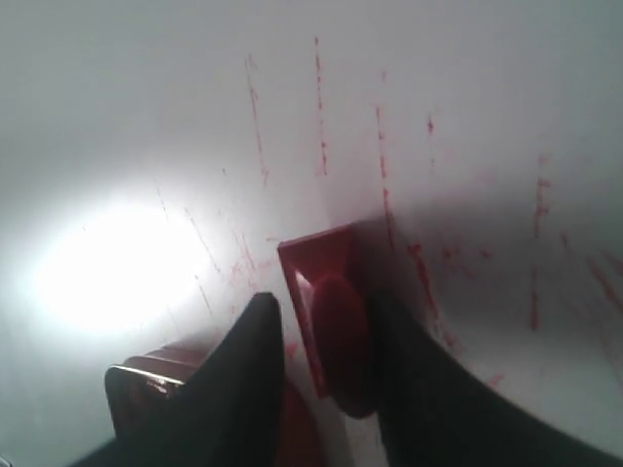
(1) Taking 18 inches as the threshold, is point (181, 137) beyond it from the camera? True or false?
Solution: false
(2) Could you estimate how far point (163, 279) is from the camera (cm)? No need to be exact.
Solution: 24 centimeters, roughly.
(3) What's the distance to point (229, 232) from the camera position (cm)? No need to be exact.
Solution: It's 19 centimeters away.
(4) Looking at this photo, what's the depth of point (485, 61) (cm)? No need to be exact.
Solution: Maybe 11 centimeters.
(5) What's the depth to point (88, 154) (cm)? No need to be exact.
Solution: Maybe 27 centimeters.
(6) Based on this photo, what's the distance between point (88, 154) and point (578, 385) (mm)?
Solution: Estimated: 246 millimeters.
